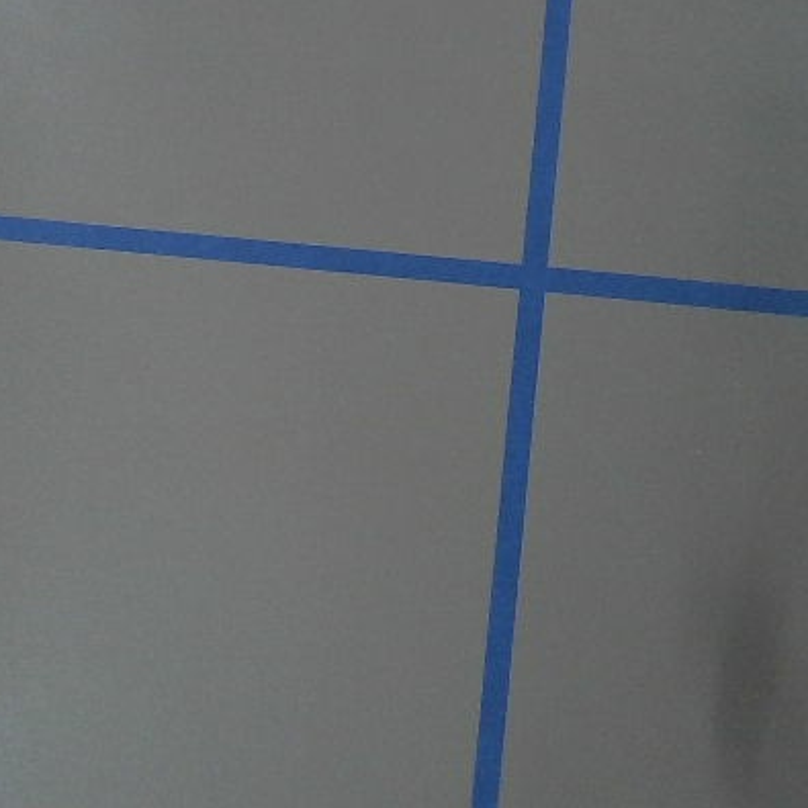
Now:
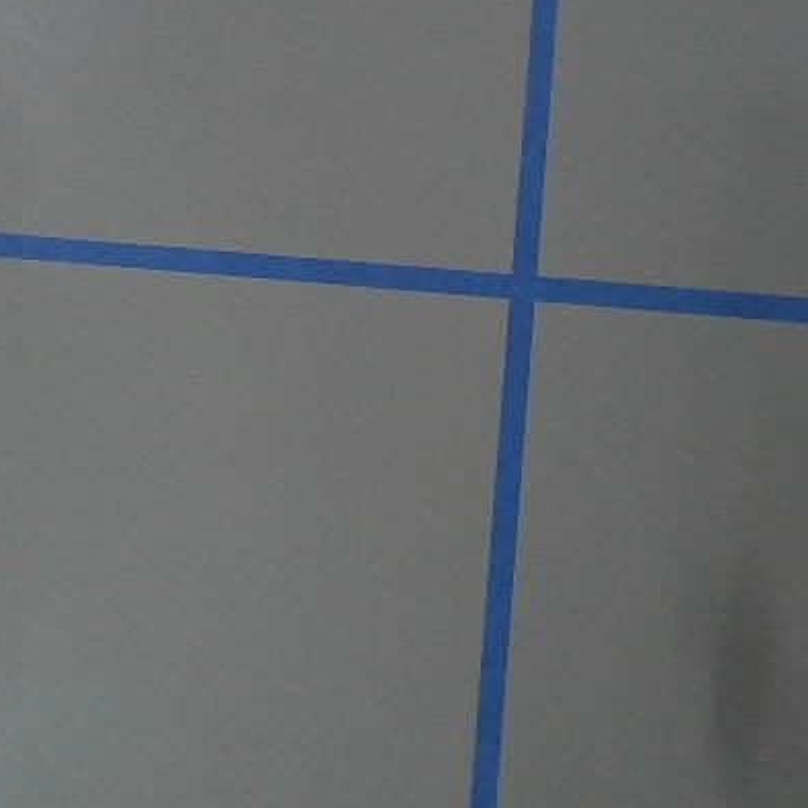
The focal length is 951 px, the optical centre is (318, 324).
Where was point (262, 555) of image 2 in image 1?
[267, 543]
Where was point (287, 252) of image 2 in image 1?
[296, 240]
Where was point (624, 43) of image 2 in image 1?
[639, 34]
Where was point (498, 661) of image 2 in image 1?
[502, 653]
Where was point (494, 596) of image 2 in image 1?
[499, 587]
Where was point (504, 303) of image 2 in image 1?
[514, 294]
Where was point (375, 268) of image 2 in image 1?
[384, 257]
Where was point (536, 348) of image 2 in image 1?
[546, 340]
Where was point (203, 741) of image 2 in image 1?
[205, 729]
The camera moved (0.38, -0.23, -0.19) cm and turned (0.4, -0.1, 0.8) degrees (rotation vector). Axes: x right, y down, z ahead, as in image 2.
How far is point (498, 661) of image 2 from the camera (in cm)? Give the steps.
Same point in image 1: (502, 653)
Lens distortion: small
With the camera's turn undone = (502, 653) rotated by (-0.4, 0.1, -0.8) degrees = (509, 658)
Disparity in x = 509 - 498 = 11 px
Pixels from centre = 509 - 318 = 191 px
Depth = (focal length * move right - pixels from centre * move ahead) / disparity = (951 * 0.38 - 191 * (-0.19)) / 11 = (361.38 - (-36.29)) / 11 = 397.67 / 11 = 36.2 cm
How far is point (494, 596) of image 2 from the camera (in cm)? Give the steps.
Same point in image 1: (499, 587)
Lens distortion: small
With the camera's turn undone = (499, 587) rotated by (-0.4, 0.1, -0.8) degrees = (505, 592)
Disparity in x = 505 - 494 = 11 px
Pixels from centre = 505 - 318 = 187 px
Depth = (focal length * move right - pixels from centre * move ahead) / disparity = (951 * 0.38 - 187 * (-0.19)) / 11 = (361.38 - (-35.53)) / 11 = 396.91 / 11 = 36.1 cm
